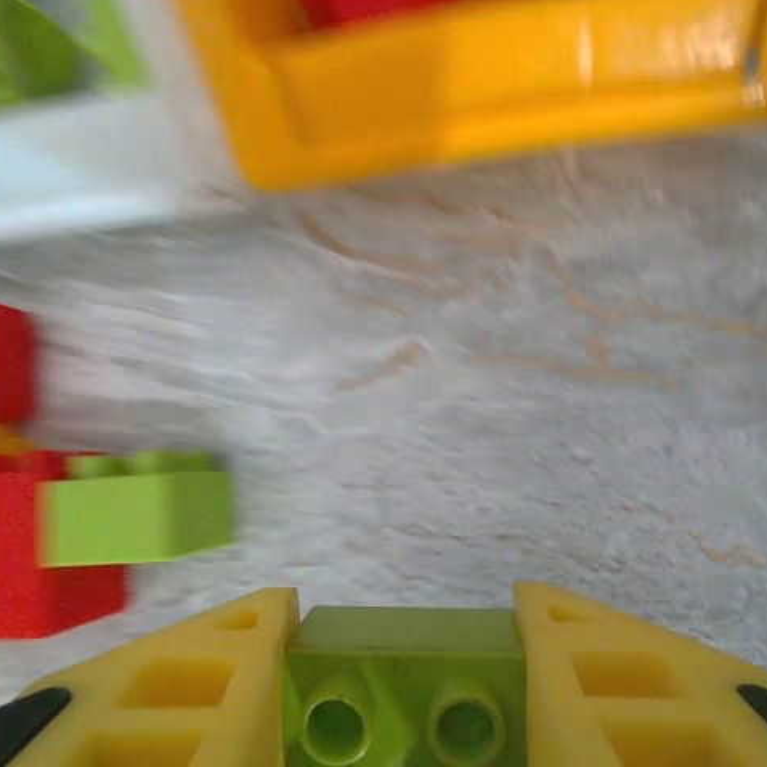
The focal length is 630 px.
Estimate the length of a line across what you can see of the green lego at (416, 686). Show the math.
Physical size ≈ 2.4 cm
Edges: (284, 686), (525, 686)
Apparent size = 525 - 284 = 241 px
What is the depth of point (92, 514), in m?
0.140
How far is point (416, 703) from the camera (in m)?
0.074
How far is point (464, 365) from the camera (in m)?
0.156
